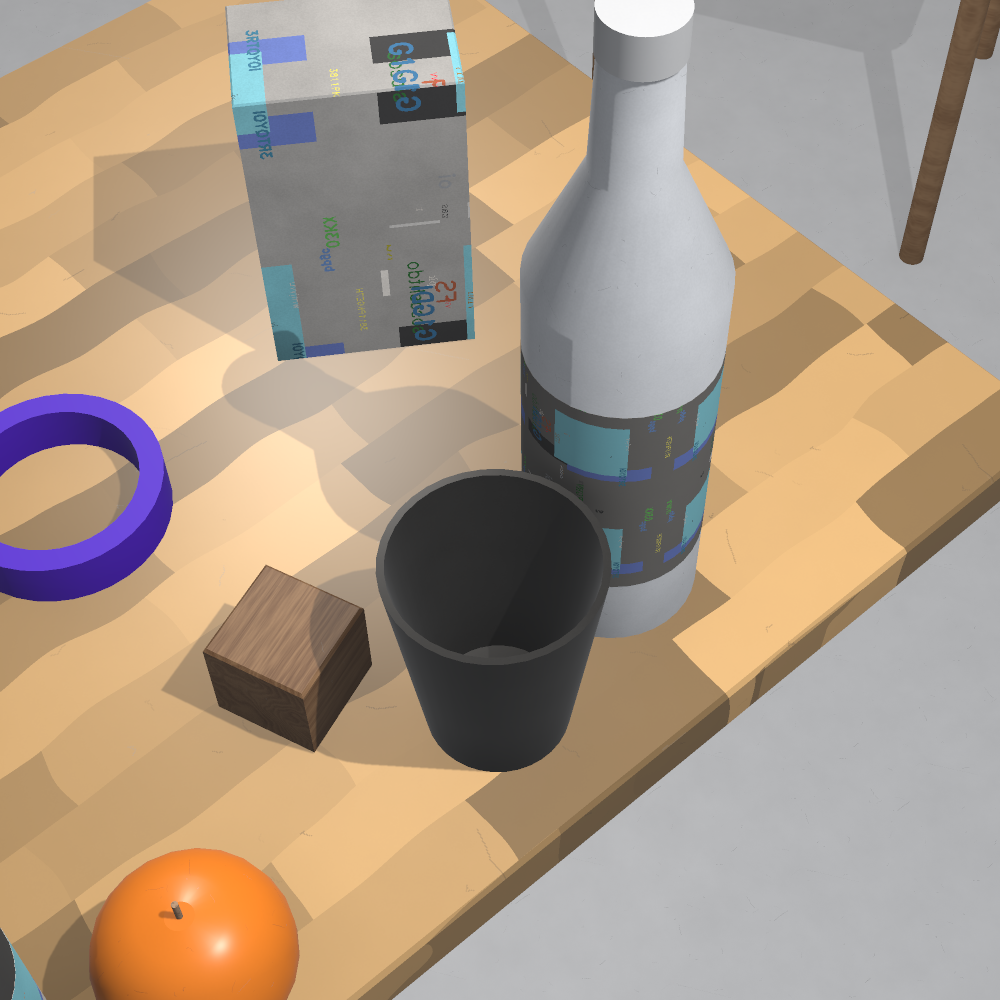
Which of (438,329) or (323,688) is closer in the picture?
(323,688)

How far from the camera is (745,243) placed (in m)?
0.879

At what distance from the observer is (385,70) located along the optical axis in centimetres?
71.9

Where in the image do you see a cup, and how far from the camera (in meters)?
(495,600), 0.716 meters

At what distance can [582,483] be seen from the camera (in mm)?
659

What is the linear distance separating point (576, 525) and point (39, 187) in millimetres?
407

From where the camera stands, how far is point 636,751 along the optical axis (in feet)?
2.335

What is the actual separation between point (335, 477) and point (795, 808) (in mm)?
926

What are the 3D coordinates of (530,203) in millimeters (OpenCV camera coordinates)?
(16, -153, 898)

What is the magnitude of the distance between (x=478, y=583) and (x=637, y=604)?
6.9 centimetres

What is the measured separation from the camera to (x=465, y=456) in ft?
2.632

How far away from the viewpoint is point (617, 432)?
629 millimetres

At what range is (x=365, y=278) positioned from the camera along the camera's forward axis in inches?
31.47

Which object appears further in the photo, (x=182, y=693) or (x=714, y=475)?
(x=714, y=475)

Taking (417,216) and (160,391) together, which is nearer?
(417,216)

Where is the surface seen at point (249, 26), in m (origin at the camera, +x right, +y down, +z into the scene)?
(-0.106, -0.200, 0.737)

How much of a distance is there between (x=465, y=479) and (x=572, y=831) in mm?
152

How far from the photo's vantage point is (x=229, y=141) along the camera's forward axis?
929 millimetres
